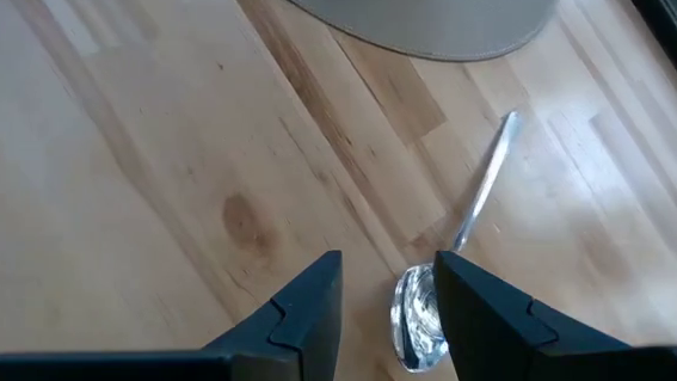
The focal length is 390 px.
> how far the spoon from gripper fingers
Answer in mm. Leave out the unit.
106
